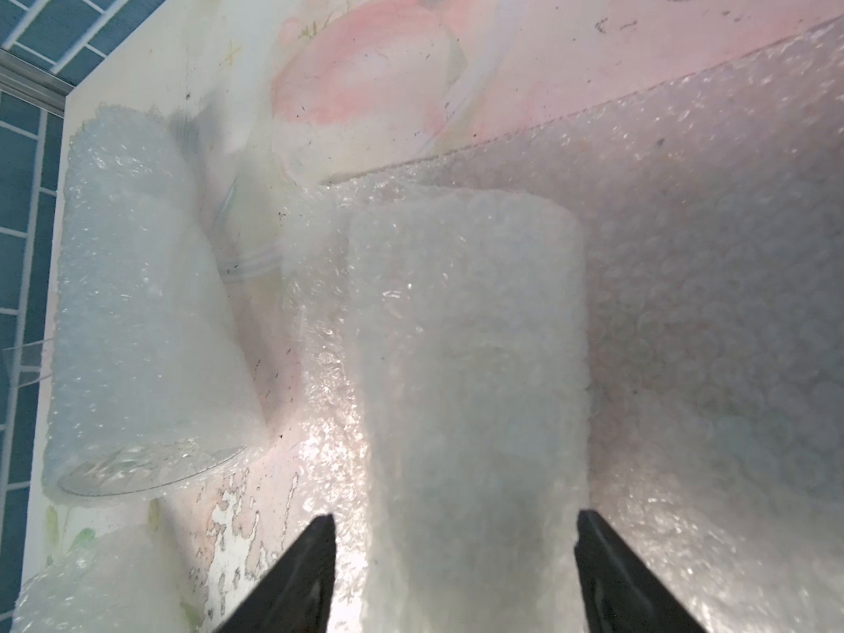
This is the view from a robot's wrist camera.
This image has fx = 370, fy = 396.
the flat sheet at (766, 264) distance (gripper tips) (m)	0.139
